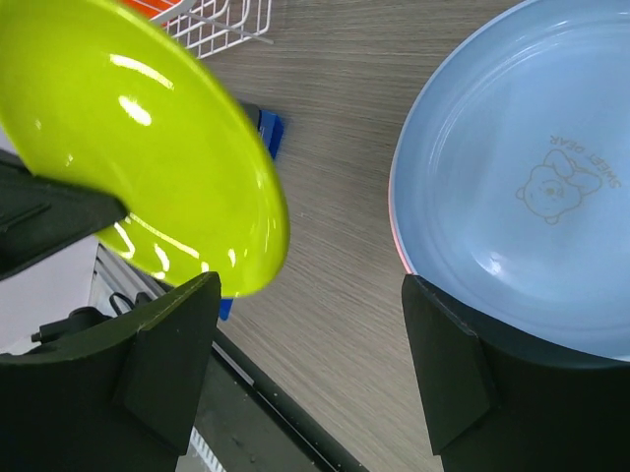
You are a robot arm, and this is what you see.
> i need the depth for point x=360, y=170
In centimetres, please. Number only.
33.2
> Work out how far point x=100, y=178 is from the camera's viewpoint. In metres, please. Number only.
0.200
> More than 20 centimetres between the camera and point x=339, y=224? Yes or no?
yes
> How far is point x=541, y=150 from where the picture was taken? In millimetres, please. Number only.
225
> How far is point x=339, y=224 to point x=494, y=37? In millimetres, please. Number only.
182
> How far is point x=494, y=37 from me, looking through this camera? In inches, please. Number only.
8.9
